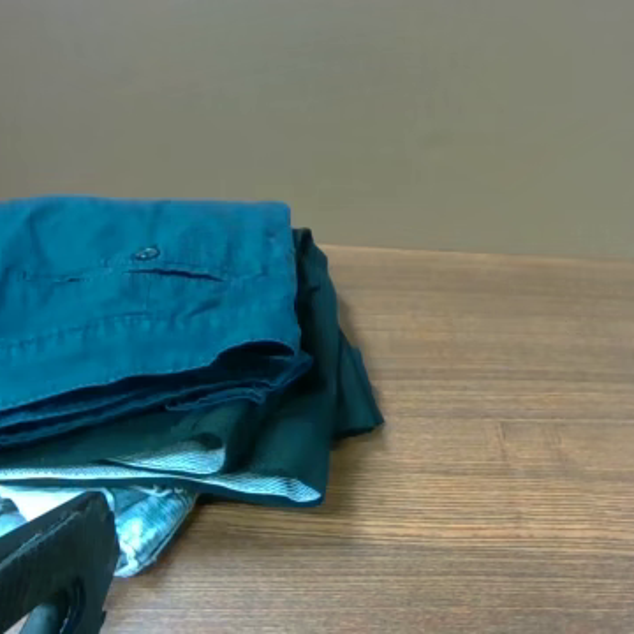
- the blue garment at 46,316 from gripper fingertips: 10.9 inches
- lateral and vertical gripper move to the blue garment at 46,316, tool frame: left by 7.3 inches; down by 2.3 inches
